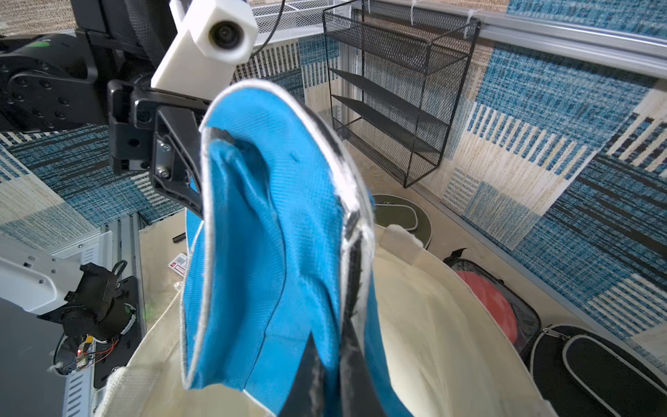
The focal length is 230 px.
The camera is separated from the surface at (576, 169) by 40 cm.
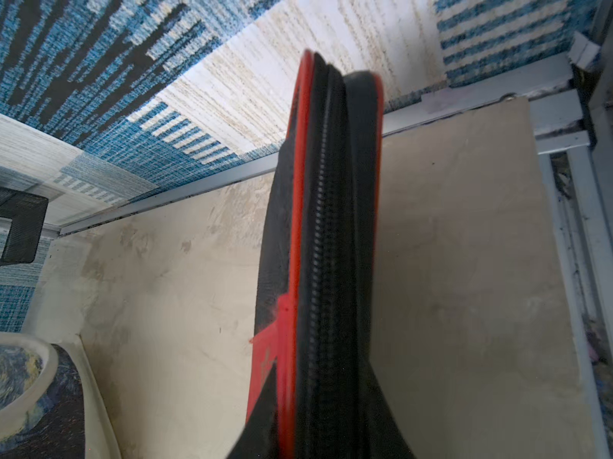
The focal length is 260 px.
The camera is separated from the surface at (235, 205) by 32 cm.
